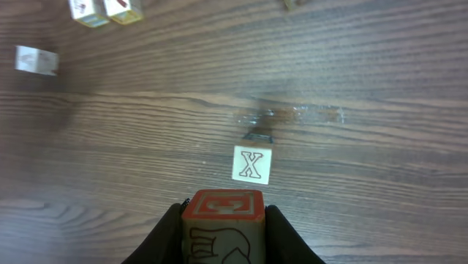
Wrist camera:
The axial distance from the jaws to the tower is 9 centimeters.
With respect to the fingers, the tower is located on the right.
